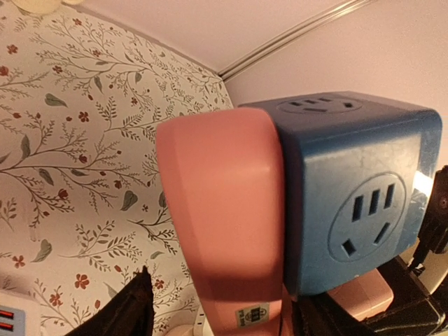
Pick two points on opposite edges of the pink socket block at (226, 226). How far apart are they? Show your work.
Physical size: about 2.7 cm
Endpoints: (178, 233), (283, 218)
Apparent size = sqrt((283 - 178)^2 + (233 - 218)^2) = 106 px
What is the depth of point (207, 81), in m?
0.633
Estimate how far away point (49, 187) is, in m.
0.204
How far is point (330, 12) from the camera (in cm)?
57.9
